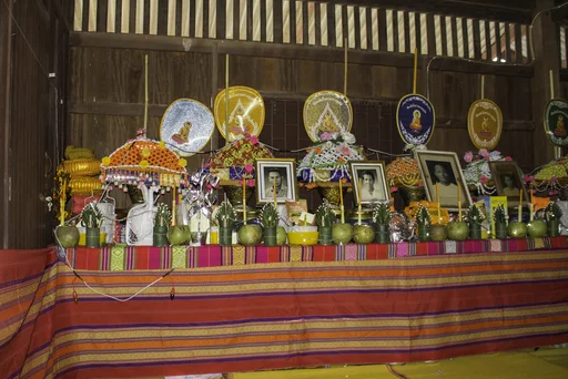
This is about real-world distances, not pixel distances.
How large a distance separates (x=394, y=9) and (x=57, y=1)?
10.7 ft

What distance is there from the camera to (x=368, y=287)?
3.05 meters

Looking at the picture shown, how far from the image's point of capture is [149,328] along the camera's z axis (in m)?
2.76

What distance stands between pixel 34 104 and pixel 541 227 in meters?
3.51

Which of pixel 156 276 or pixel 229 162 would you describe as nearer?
pixel 156 276

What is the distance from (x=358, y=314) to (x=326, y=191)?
1.35 m

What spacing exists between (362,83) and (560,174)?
6.67 ft

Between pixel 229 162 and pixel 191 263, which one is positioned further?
pixel 229 162

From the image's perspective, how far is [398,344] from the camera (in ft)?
10.0

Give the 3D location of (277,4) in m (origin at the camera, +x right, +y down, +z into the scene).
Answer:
(-0.06, -1.84, 4.94)

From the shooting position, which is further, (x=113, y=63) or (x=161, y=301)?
(x=113, y=63)

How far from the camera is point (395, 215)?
347 cm

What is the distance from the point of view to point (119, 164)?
3.09m

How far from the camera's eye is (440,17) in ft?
17.7

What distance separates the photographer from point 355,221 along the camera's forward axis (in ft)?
12.4

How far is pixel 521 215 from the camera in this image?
4.21 meters

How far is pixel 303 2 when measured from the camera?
197 inches

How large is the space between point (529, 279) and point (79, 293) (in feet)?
9.37

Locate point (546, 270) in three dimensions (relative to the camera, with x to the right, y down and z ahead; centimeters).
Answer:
(180, 56, 344)

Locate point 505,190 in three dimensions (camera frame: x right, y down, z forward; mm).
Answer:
(1944, 5, 4397)

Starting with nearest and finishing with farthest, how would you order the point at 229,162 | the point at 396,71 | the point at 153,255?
the point at 153,255
the point at 229,162
the point at 396,71

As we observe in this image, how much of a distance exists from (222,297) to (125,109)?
235 cm

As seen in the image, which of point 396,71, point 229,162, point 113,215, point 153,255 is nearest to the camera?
point 153,255
